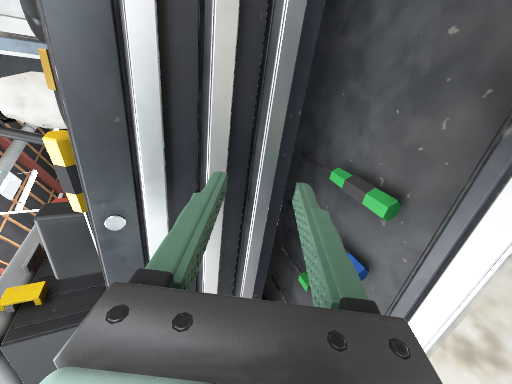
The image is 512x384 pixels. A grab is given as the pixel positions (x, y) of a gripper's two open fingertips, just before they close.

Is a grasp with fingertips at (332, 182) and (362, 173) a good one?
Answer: No

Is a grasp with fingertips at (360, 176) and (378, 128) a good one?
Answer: No

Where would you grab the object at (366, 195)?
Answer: [[357, 203], [372, 173]]

